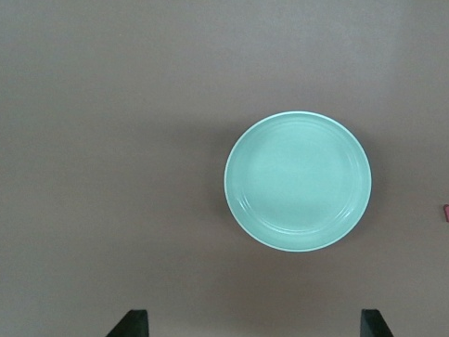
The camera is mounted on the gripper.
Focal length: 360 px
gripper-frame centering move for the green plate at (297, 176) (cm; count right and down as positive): 4, -4
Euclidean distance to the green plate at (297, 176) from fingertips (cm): 35
